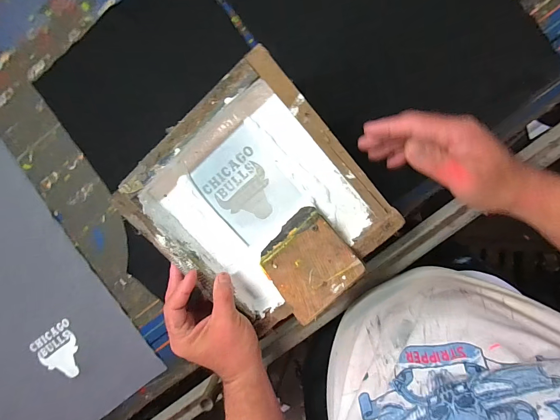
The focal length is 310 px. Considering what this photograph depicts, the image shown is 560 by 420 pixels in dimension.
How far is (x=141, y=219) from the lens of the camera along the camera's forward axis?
37.5cm

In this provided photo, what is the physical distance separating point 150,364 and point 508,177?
1.781ft

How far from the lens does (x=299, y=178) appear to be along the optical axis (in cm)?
39.5

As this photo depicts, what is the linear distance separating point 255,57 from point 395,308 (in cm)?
32.8

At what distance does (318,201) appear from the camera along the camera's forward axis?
402mm

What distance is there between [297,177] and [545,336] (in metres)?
0.301

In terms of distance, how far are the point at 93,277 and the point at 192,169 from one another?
0.269 meters

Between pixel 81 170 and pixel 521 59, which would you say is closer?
pixel 521 59

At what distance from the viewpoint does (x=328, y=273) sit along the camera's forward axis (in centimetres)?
36.6

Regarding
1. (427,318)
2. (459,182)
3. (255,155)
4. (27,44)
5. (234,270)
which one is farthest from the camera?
(27,44)

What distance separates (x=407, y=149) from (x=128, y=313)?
472 millimetres

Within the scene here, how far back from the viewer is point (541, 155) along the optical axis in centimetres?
44.9

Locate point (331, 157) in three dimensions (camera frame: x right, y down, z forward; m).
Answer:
(0.058, -0.059, 0.351)

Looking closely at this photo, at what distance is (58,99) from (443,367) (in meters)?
0.629

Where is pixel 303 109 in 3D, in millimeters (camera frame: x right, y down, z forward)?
(25, -107, 336)

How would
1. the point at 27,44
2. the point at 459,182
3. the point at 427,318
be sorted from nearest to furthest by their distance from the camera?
the point at 459,182, the point at 427,318, the point at 27,44

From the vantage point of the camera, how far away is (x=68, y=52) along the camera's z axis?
49.4 centimetres

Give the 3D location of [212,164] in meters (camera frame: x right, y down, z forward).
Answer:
(-0.085, -0.057, 0.397)

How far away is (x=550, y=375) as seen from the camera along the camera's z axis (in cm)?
23.4

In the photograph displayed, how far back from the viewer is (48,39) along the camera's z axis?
19.43 inches

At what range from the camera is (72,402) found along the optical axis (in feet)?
1.688

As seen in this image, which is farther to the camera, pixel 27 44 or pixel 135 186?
pixel 27 44

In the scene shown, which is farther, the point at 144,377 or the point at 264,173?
the point at 144,377
